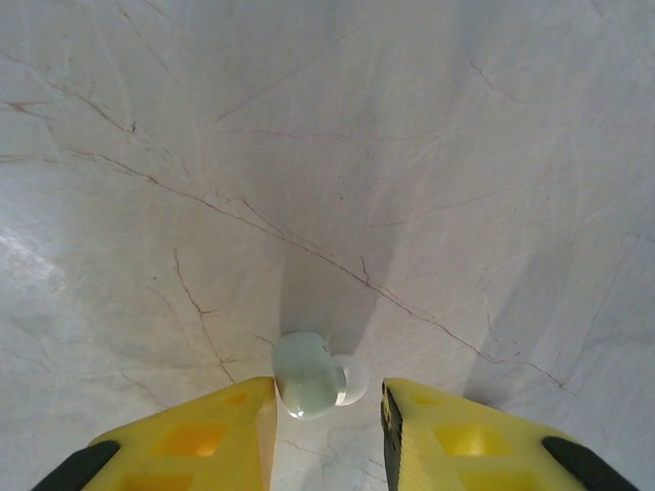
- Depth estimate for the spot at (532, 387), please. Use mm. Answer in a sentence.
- Measured from the camera, the spot at (532, 387) is 139 mm away.
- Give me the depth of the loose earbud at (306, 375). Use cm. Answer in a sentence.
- In camera coordinates, the loose earbud at (306, 375) has a depth of 9.0 cm.
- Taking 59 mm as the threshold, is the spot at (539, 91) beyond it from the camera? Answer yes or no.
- yes
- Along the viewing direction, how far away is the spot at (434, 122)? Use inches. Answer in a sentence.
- The z-distance from the camera to the spot at (434, 122) is 3.5 in.
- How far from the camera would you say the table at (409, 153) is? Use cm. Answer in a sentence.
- The camera is separated from the table at (409, 153) by 8.9 cm.
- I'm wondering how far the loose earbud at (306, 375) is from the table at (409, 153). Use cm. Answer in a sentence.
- Measured point to point, the table at (409, 153) and the loose earbud at (306, 375) are 5.5 cm apart.
